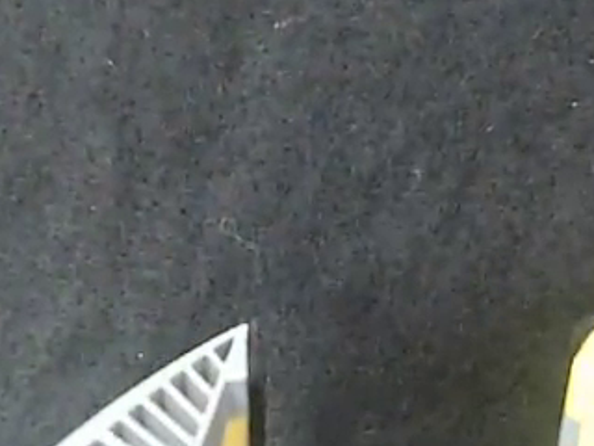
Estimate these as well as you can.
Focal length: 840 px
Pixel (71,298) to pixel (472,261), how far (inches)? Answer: 2.8 inches
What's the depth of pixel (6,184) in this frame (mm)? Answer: 152 millimetres
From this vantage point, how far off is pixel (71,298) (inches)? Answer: 5.9 inches
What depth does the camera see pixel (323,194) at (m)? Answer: 0.144 metres
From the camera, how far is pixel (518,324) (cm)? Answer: 13.9 centimetres
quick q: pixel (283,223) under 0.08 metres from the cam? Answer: No
